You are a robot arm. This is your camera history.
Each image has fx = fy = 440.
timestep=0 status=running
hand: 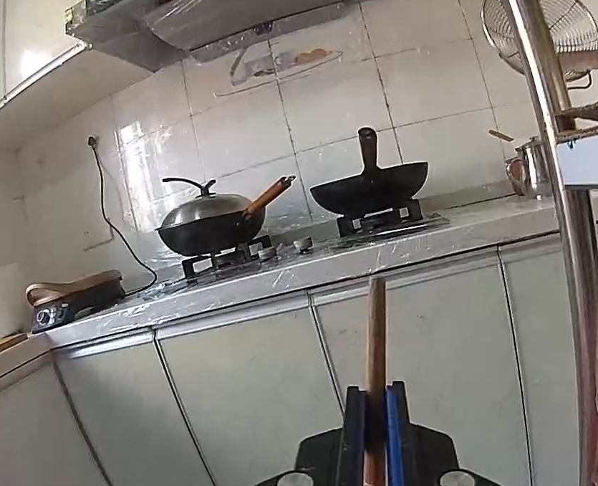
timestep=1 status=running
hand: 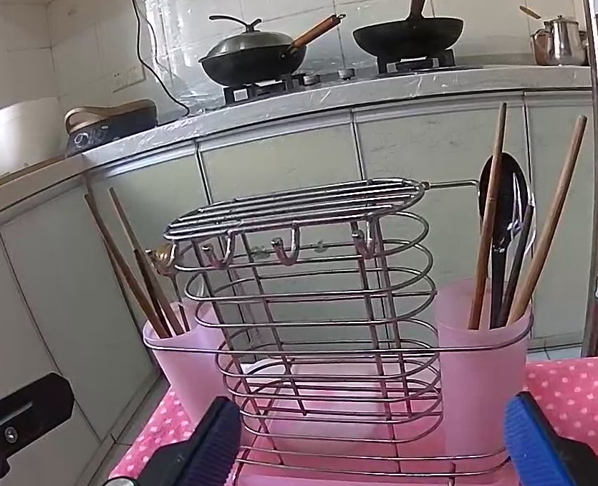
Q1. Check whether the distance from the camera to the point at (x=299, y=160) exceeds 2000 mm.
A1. No

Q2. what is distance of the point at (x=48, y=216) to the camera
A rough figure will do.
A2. 1010 mm or so.

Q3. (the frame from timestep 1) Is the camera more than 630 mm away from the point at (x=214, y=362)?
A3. No

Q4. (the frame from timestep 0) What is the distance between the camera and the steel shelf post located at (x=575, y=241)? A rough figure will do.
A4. Estimated at 351 mm.

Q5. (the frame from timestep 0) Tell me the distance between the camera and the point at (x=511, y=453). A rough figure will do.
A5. It's roughly 837 mm from the lens.

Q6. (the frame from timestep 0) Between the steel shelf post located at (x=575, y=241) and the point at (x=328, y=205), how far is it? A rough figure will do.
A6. The distance is about 809 mm.

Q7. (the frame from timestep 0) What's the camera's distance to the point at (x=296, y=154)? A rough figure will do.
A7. The point at (x=296, y=154) sits about 1432 mm away.

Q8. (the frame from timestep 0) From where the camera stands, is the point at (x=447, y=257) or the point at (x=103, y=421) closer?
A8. The point at (x=447, y=257) is nearer.

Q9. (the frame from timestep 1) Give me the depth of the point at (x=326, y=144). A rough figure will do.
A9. Roughly 1000 mm.

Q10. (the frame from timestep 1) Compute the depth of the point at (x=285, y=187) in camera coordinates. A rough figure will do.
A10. It's about 1061 mm away.

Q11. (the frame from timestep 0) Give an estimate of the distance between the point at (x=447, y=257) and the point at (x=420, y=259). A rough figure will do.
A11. I get 54 mm.

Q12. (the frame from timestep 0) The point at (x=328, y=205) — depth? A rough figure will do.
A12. About 1134 mm from the camera.

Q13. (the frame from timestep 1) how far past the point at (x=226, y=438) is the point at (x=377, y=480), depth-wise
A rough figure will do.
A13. Approximately 179 mm.

